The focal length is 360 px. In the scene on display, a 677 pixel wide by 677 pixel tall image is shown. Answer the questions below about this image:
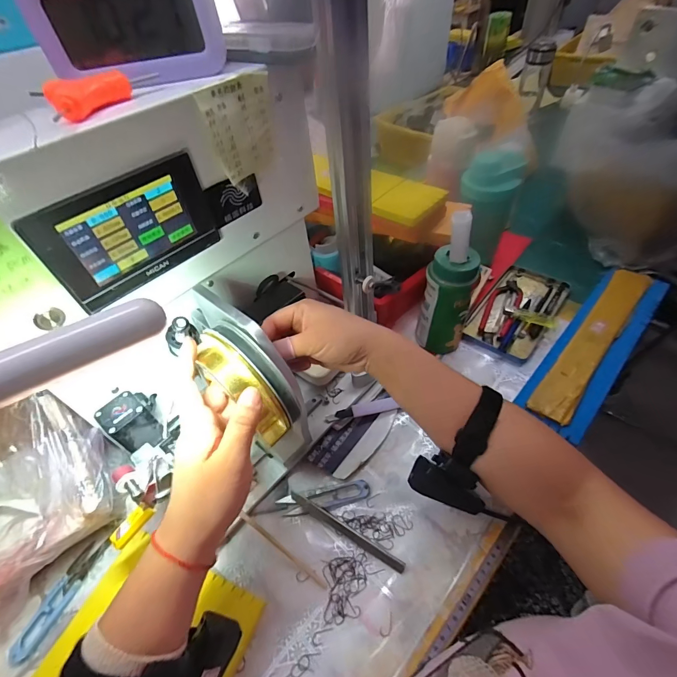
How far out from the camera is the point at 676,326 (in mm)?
807

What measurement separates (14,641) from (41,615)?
0.03m

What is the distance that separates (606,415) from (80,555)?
128.3cm

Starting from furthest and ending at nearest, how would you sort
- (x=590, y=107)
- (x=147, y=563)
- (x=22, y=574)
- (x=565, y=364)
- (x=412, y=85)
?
(x=412, y=85)
(x=590, y=107)
(x=565, y=364)
(x=22, y=574)
(x=147, y=563)

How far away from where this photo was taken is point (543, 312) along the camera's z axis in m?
0.53

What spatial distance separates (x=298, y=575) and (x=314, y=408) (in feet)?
0.59

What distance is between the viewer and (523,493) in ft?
1.00

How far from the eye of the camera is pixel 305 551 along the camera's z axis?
14.43 inches

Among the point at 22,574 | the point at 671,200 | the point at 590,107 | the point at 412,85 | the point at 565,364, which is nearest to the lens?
the point at 22,574

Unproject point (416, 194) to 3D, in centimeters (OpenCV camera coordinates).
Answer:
(10.1, -18.7, 47.7)

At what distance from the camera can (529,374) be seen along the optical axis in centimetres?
47.2

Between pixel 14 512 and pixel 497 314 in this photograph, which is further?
pixel 497 314

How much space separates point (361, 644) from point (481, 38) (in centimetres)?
159.1

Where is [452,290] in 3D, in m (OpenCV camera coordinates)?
(0.137, -0.057, 0.437)

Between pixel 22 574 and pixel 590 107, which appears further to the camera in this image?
pixel 590 107

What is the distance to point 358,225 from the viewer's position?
387 mm

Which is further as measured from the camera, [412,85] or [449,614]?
[412,85]

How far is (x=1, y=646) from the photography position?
0.34 m

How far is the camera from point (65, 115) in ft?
0.84

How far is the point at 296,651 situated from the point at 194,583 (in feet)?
0.47

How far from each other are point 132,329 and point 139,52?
26.3 centimetres

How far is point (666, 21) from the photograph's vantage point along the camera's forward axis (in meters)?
0.69

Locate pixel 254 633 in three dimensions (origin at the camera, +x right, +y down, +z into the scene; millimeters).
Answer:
(-77, 273, 327)
